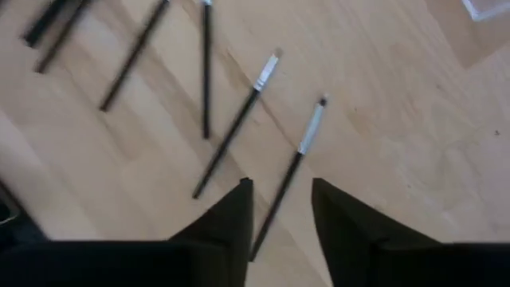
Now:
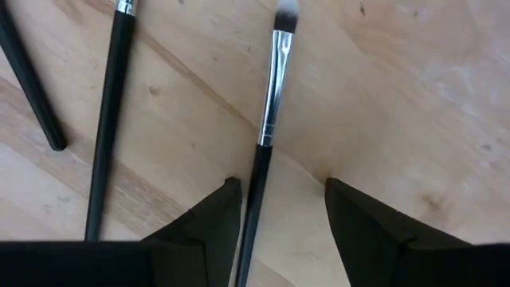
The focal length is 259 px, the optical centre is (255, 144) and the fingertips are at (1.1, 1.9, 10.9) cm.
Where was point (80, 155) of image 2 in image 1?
[212, 144]
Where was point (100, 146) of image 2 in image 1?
[223, 141]
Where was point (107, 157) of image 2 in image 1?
[224, 147]
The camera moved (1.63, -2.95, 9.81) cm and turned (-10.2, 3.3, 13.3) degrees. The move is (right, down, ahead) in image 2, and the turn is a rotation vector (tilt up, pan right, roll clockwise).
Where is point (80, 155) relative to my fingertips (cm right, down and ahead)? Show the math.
Same point in image 1: (212, 144)
Lens distortion: small
Without the rotation = (212, 144) rotated by (10.2, -3.3, -13.3) degrees = (192, 110)
Parallax in x = 192 − 80 = 112 px
Pixels from centre = 192 − 255 = -63 px
Depth = (focal length × move right − pixels from centre × move ahead) ÷ parallax = (259 × 1.63 − (-63) × 9.81) ÷ 112 = (422.17 − (-618.03)) ÷ 112 = 1040.2 ÷ 112 = 9.3 cm
Right of the camera = (x − centre x) × depth ÷ focal length = (80 − 255) × 9.3 ÷ 259 = -6.3 cm
Down from the camera = (y − centre y) × depth ÷ focal length = (155 − 144) × 9.3 ÷ 259 = 0.4 cm
Offset = (right, down, depth) − fingertips = (-6.3, 0.4, 9.3) − (1.1, 1.9, 10.9) = (-7.4, -1.5, -1.6) cm
Between the fingers? no
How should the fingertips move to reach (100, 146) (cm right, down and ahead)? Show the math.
Same point in image 1: (223, 141)
Lens distortion: small
Without the rotation = (223, 141) rotated by (10.2, -3.3, -13.3) degrees = (202, 104)
Parallax in x = 202 − 100 = 102 px
Pixels from centre = 202 − 255 = -53 px
Depth = (focal length × move right − pixels from centre × move ahead) ÷ parallax = (259 × 1.63 − (-53) × 9.81) ÷ 102 = (422.17 − (-519.93)) ÷ 102 = 942.1 ÷ 102 = 9.2 cm
Right of the camera = (x − centre x) × depth ÷ focal length = (100 − 255) × 9.2 ÷ 259 = -5.5 cm
Down from the camera = (y − centre y) × depth ÷ focal length = (146 − 144) × 9.2 ÷ 259 = 0.1 cm
Offset = (right, down, depth) − fingertips = (-5.5, 0.1, 9.2) − (1.1, 1.9, 10.9) = (-6.6, -1.8, -1.7) cm
Between the fingers? no
